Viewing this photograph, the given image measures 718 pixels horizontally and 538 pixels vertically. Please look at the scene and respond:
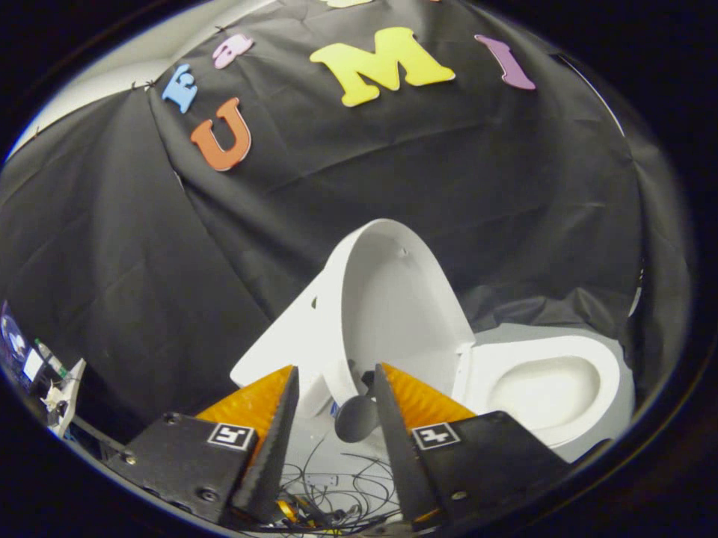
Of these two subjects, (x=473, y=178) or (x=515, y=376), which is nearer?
(x=515, y=376)

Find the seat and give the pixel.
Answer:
[540,385]

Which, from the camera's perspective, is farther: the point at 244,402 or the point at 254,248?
the point at 254,248

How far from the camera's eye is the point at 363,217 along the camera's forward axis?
0.863m

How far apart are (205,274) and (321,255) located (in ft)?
2.031

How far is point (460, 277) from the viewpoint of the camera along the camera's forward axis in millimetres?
930

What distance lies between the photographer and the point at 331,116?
2.120 ft

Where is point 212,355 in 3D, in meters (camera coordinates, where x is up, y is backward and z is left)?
(-0.545, -1.058, 0.794)

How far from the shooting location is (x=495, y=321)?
36.63 inches

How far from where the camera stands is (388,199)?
802mm

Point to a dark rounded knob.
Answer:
(355,418)

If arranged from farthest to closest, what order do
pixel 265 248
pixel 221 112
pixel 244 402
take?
pixel 265 248 → pixel 221 112 → pixel 244 402

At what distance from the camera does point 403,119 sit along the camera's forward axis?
2.018 feet

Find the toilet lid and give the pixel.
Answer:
[405, 299]

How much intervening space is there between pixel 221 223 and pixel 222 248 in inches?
6.61

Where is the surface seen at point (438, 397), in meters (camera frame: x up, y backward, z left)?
(-0.073, -0.099, -0.041)

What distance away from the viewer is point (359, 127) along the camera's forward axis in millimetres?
661

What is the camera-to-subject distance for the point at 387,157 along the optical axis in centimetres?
71.2

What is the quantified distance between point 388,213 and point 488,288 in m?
0.563

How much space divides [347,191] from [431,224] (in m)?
0.327
